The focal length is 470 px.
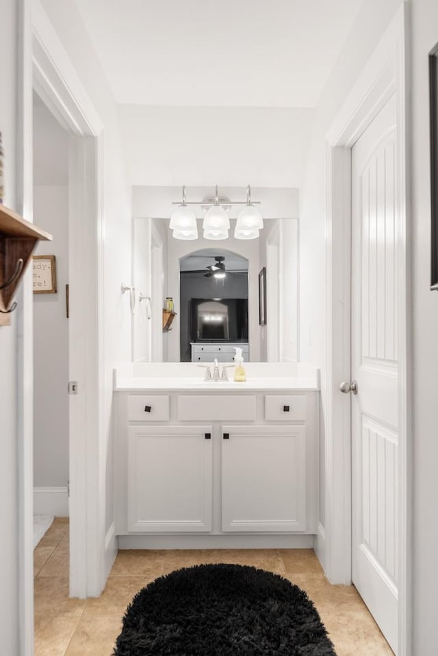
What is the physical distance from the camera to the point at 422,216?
126 cm

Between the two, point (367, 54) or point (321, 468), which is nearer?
point (367, 54)

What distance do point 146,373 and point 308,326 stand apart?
1056 millimetres

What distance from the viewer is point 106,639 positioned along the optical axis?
5.84ft

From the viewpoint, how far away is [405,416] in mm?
1346

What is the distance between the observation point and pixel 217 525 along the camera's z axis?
248 centimetres

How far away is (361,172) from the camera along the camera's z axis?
2.04m

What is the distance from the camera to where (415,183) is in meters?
1.30

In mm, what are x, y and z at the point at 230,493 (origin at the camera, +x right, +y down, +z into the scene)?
(59, 867, 2467)

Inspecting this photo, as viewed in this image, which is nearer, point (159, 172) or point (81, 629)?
point (81, 629)

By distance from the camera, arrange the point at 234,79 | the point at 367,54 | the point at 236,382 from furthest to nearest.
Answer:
1. the point at 236,382
2. the point at 234,79
3. the point at 367,54

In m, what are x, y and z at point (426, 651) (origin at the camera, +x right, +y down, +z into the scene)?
(0.55, 0.86, 1.25)

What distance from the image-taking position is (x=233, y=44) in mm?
2027

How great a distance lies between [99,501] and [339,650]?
1127 mm

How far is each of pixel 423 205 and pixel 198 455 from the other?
1700 mm

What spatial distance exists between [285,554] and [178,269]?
1.79m

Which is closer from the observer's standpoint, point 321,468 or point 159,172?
point 321,468

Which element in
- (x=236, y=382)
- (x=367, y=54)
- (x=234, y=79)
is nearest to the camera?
(x=367, y=54)

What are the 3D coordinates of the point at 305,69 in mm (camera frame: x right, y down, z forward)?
(409, -1221, 2225)

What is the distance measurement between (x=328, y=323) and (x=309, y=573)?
1205mm

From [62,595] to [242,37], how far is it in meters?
2.54

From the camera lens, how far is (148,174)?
2.88m

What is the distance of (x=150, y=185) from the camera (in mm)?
2930
